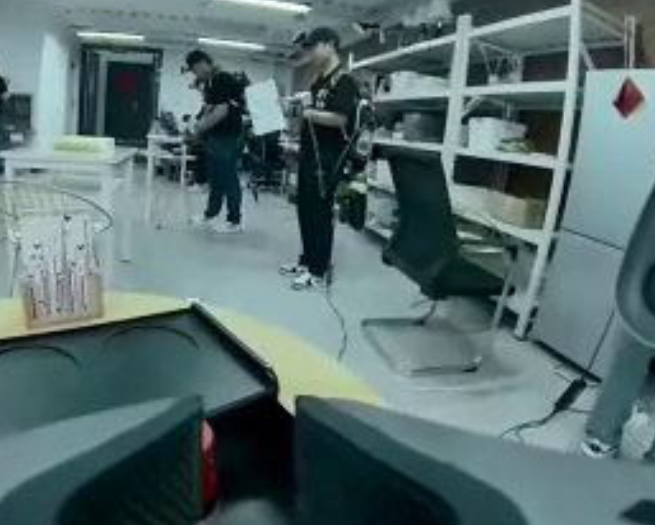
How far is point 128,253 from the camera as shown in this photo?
7.952 feet

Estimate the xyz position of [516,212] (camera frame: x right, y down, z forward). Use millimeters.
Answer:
(1143, -277, 2255)

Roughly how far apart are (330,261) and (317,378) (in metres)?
2.17

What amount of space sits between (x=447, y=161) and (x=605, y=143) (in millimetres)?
1253

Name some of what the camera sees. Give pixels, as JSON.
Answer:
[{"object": "small bottle", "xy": [202, 485]}]

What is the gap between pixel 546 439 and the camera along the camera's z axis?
58.23 inches

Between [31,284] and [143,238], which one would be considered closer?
[31,284]

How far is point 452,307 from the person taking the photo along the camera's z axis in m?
2.58

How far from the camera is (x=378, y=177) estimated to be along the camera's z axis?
3846 millimetres

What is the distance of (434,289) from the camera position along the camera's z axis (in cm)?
163.2

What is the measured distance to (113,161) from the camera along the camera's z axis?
1580 millimetres

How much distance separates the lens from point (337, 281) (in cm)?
277.0

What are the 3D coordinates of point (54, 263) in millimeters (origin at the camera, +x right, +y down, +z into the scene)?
(-330, 9, 397)

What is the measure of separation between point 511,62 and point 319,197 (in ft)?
6.53

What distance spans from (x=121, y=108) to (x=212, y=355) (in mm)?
5246

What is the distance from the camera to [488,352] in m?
1.93

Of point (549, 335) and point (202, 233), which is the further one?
point (202, 233)

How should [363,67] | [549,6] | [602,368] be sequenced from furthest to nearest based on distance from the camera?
[363,67] → [549,6] → [602,368]
